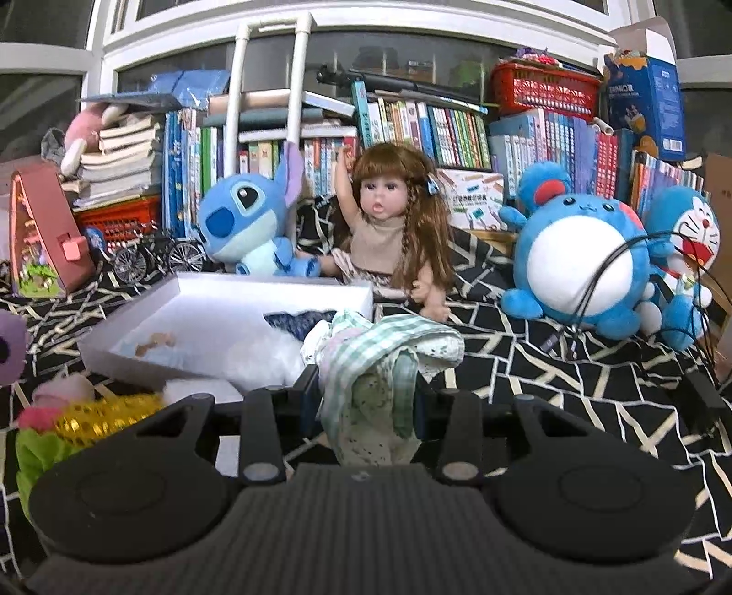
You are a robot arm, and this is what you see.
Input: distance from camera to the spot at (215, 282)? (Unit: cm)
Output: It's about 45.7 centimetres away.
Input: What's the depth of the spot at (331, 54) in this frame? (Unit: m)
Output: It's roughly 0.678 metres from the lens.
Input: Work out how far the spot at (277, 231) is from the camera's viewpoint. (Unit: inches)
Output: Around 18.5 inches.
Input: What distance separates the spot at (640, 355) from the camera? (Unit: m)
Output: 0.326 metres, roughly.
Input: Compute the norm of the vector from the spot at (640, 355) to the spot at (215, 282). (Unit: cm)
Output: Approximately 59.2 centimetres.
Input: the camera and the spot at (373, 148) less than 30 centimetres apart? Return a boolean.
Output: false
